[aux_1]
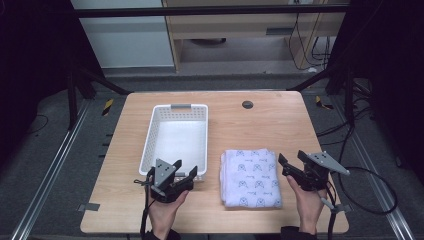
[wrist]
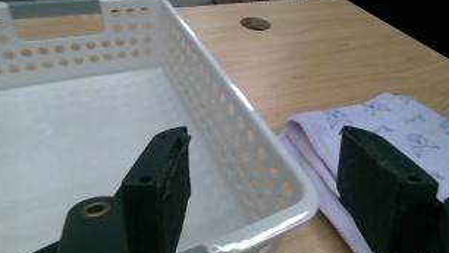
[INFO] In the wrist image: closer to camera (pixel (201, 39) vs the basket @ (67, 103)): The basket @ (67, 103)
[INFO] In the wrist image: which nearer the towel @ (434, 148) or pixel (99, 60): The towel @ (434, 148)
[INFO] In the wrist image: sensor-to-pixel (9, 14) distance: 11.6 inches
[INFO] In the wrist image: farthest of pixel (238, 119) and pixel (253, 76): Pixel (253, 76)
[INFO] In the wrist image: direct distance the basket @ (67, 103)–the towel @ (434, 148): 13.9 inches
